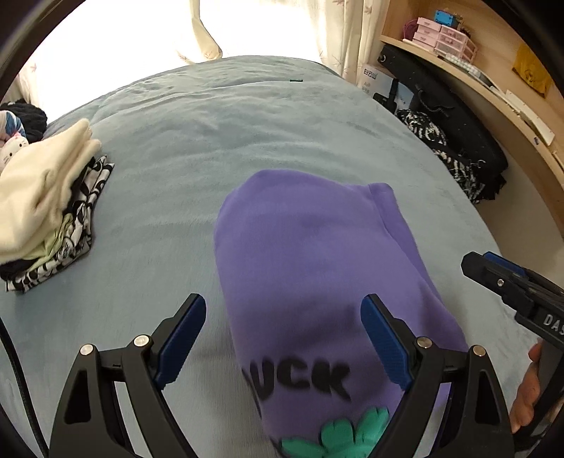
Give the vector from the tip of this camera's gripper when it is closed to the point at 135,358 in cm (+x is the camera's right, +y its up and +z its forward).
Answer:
(-5.3, -0.9, -7.3)

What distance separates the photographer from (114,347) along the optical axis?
184 millimetres

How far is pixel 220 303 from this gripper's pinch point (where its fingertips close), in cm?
13.0

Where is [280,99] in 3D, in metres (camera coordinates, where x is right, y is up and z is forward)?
(-0.002, 0.368, 0.486)

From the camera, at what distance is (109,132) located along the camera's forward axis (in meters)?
0.39

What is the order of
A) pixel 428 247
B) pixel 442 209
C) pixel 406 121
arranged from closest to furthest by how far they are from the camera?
pixel 428 247 < pixel 442 209 < pixel 406 121

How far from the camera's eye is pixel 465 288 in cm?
26.2

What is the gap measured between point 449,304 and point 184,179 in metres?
0.47

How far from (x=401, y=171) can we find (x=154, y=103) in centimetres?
66.7

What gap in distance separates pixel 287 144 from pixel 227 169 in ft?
0.43

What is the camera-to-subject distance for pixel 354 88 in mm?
592

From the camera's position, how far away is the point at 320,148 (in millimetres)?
394

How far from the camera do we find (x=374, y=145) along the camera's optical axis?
41.8 centimetres

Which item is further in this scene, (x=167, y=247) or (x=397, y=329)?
(x=167, y=247)

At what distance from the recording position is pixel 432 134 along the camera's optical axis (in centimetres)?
62.3

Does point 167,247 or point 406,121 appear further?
point 406,121

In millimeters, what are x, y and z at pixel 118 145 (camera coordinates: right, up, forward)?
(-376, 218, 362)

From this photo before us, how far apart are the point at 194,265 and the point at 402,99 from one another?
1.06 m

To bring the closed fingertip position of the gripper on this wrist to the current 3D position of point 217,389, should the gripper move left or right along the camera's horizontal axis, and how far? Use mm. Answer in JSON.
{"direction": "left", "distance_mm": 67}

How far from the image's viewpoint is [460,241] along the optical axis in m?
0.31

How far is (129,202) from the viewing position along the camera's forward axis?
297 millimetres

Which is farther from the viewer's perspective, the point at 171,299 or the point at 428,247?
the point at 428,247

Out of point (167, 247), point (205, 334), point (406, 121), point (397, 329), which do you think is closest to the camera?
point (397, 329)

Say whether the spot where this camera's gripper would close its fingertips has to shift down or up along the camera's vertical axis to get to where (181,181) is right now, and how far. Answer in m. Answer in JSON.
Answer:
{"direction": "up", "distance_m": 0.132}

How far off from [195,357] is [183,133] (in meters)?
0.42

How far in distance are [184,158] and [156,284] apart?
23.7cm

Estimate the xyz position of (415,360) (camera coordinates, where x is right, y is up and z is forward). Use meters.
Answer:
(0.050, -0.046, 0.061)
